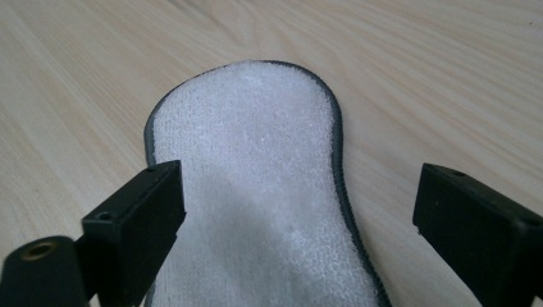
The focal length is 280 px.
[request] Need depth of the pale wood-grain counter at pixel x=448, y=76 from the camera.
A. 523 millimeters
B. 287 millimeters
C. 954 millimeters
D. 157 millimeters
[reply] D. 157 millimeters
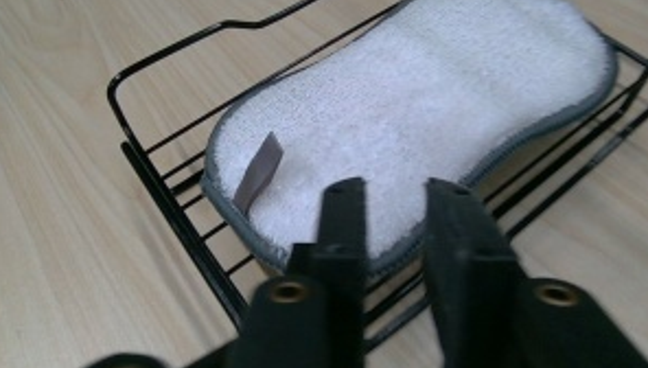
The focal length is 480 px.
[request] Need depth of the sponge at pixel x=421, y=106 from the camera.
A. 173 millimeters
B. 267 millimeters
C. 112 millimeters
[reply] A. 173 millimeters
